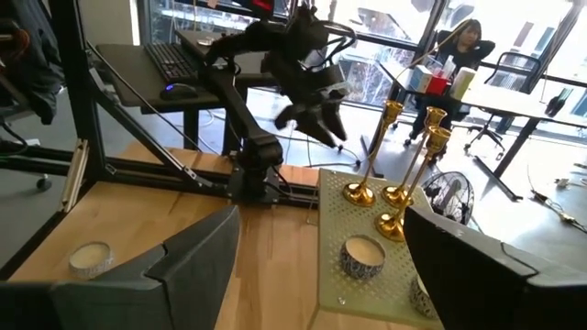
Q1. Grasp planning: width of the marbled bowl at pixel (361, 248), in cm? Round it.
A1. 6 cm, roughly.

